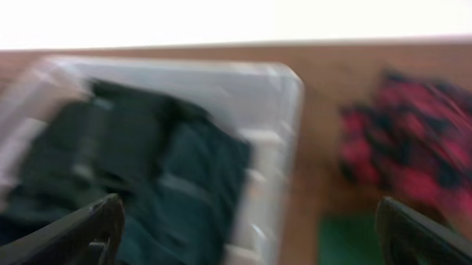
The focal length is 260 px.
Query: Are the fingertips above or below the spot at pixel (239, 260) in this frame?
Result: above
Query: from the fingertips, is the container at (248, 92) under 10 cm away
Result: no
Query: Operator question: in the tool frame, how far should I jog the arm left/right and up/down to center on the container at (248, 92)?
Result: left by 0.2 cm, down by 3.3 cm
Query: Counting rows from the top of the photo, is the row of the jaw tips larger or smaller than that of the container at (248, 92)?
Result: larger
